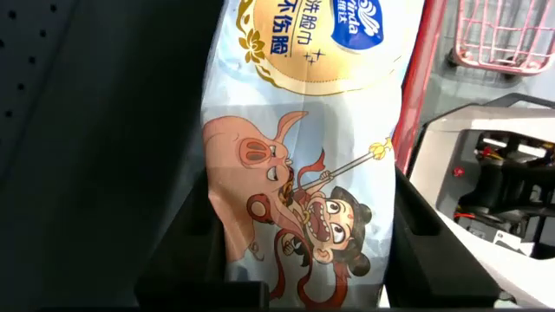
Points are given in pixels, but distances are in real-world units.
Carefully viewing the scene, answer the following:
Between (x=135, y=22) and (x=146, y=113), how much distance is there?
0.288ft

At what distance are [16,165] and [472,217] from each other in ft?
2.872

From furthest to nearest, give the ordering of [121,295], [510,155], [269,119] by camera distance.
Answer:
[510,155] > [121,295] > [269,119]

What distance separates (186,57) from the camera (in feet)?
0.804

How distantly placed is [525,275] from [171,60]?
94.1 centimetres

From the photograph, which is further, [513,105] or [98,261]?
[513,105]

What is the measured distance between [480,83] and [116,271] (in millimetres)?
1106

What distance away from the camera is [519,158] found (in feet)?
2.311

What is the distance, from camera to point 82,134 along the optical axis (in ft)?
0.808

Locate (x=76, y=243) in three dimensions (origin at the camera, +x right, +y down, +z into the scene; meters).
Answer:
(-0.164, 0.069, 0.234)

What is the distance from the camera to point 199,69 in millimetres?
242

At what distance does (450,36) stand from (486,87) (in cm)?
20.7

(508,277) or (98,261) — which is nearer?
(98,261)

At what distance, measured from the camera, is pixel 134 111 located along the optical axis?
24.5 centimetres

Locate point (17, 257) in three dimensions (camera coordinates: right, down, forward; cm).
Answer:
(-21.8, 8.3, 24.0)

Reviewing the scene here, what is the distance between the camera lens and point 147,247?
22.3 centimetres

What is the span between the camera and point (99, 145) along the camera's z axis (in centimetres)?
24.4

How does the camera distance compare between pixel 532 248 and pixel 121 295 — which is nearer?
pixel 121 295

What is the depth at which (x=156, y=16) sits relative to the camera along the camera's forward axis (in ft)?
0.838

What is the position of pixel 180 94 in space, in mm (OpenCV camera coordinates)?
(-80, -56, 241)

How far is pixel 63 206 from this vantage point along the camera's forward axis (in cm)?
24.0

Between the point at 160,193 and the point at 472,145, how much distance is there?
0.772 m

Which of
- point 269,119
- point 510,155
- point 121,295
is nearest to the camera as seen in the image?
point 269,119
